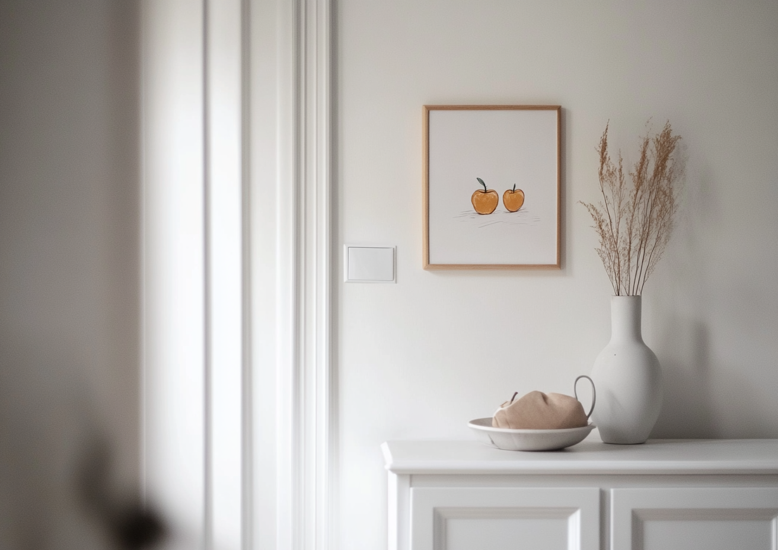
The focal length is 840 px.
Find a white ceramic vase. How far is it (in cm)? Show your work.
Location: (627, 378)
Opposite edges: (627, 297), (627, 442)
Size in the image = 442 - 297 = 145 px
Real size ≈ 30.5 cm
Depth = focal length × real size / size in the image = 840 × 30.5 / 145 = 176.7 cm
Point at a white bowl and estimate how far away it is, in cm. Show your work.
Location: (528, 437)
Opposite edges: (468, 425), (584, 438)
Size in the image = √((584 - 468)² + (438 - 425)²) = 117 px
Real size ≈ 23.2 cm
Depth = focal length × real size / size in the image = 840 × 23.2 / 117 = 166.6 cm
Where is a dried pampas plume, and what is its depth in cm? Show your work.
Location: (637, 210)
Opposite edges: (618, 294), (665, 123)
Size in the image = √((665 - 618)² + (294 - 123)²) = 177 px
Real size ≈ 40.0 cm
Depth = focal length × real size / size in the image = 840 × 40.0 / 177 = 189.8 cm
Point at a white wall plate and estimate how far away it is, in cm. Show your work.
Location: (369, 263)
Opposite edges: (343, 262), (394, 264)
Size in the image = √((394 - 343)² + (264 - 262)²) = 51 px
Real size ≈ 11.3 cm
Depth = focal length × real size / size in the image = 840 × 11.3 / 51 = 186.1 cm
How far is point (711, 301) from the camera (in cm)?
191.3
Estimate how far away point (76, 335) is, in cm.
171.1
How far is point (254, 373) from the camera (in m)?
1.849
